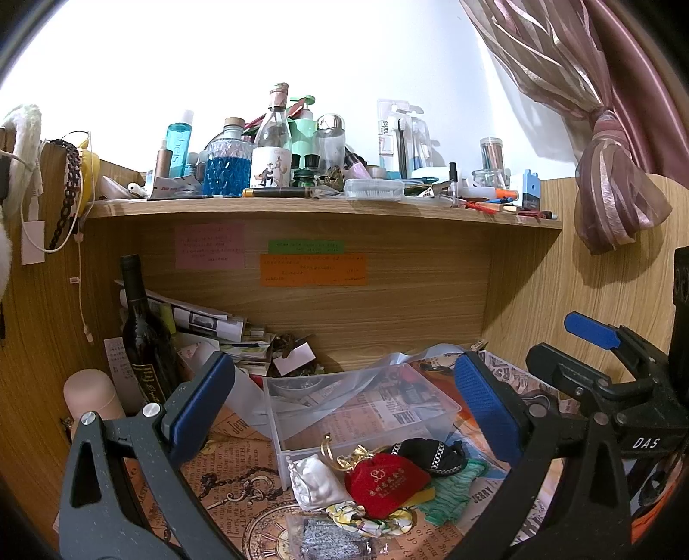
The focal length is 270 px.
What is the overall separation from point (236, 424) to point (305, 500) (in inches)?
6.81

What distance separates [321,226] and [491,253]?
41.0 cm

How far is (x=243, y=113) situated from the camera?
0.426 metres

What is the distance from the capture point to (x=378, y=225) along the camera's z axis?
51.2cm

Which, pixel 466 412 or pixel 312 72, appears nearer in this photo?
pixel 466 412

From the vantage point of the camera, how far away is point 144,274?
0.428 m

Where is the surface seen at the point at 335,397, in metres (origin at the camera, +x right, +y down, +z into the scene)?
(-0.015, 0.214, 0.443)

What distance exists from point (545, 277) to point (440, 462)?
15.38 inches

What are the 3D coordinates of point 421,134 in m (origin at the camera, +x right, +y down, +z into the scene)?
(0.154, -0.287, 0.456)

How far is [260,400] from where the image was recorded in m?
0.396

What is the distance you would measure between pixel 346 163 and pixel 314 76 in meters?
0.258

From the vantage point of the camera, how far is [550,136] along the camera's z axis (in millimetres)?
373

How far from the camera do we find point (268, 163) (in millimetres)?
281

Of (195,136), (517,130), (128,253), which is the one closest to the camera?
(128,253)

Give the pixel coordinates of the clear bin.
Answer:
(366,409)

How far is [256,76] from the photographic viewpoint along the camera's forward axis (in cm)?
41.5

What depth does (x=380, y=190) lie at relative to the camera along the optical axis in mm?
268

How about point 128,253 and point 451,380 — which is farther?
point 451,380
